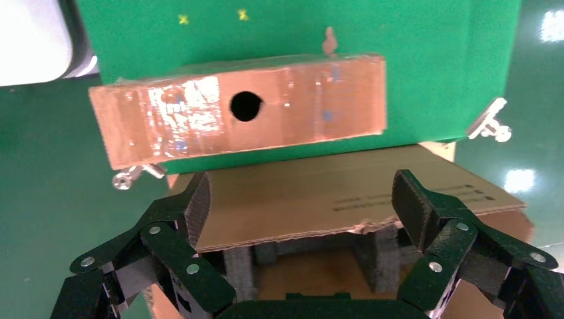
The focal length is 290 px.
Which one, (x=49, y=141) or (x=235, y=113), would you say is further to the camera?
(x=49, y=141)

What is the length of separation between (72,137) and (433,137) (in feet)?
1.705

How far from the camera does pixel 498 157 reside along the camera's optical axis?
44.6 centimetres

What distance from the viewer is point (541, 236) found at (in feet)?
1.645

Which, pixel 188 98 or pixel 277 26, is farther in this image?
pixel 277 26

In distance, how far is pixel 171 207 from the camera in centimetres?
11.6

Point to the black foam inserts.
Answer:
(372, 252)

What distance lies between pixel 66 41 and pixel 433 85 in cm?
47.8

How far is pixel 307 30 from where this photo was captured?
1.194 feet

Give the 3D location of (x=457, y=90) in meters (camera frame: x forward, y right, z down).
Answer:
(0.402, 0.243, -0.101)

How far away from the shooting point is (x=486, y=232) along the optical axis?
0.099 meters

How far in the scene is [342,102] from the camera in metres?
0.174

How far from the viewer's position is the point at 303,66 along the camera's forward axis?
0.166 m

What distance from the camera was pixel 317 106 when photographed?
0.173 meters

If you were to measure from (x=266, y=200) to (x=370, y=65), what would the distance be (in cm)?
19.8

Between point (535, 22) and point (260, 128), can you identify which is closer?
point (260, 128)

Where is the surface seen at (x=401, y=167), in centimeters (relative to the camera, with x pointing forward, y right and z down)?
(37.0, 15.0, 0.6)

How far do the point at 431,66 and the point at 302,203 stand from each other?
0.853ft
